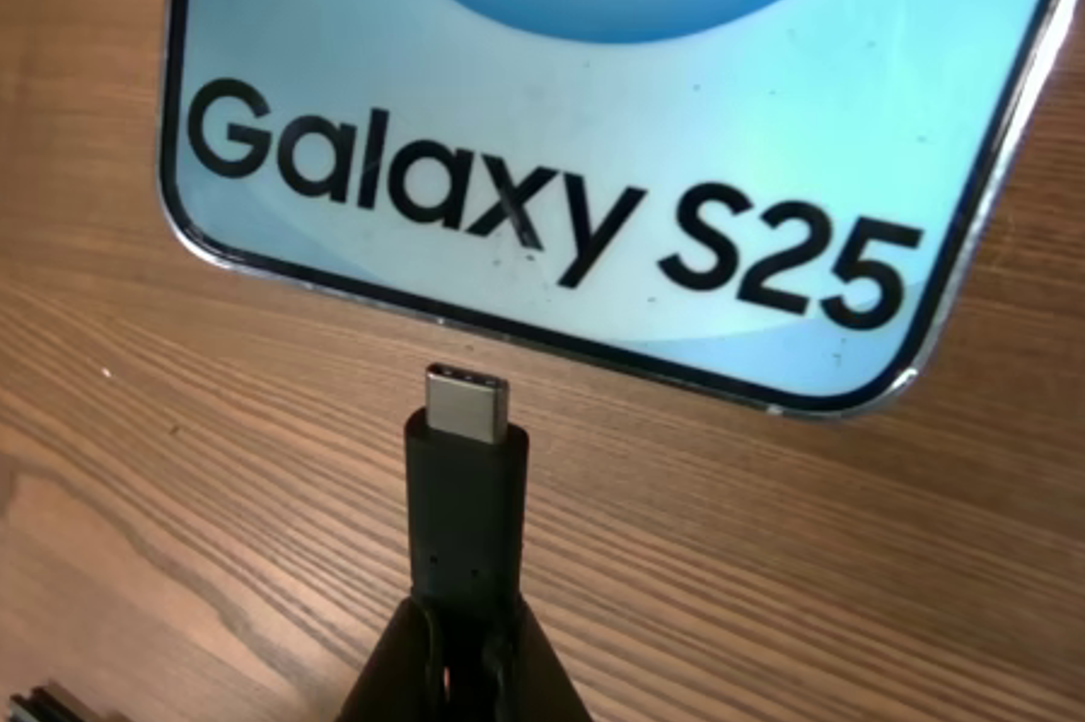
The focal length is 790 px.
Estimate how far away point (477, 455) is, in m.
0.082
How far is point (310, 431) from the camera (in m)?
0.383
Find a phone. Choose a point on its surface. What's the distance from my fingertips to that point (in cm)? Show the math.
Where the fingertips would meet: at (464, 632), depth ~ 9.5 cm
Phone: at (614, 138), depth ~ 6.2 cm
Ahead = object depth - fingertip depth = 6.2 - 9.5 = -3.3 cm
Right of the fingertips ~ 1.2 cm
Down from the fingertips ~ -5.1 cm
Total distance = sqrt(ahead**2 + right**2 + down**2) = sqrt((-3.3)**2 + 1.2**2 + (-5.1)**2) = 6.2 cm
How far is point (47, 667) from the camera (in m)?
0.474
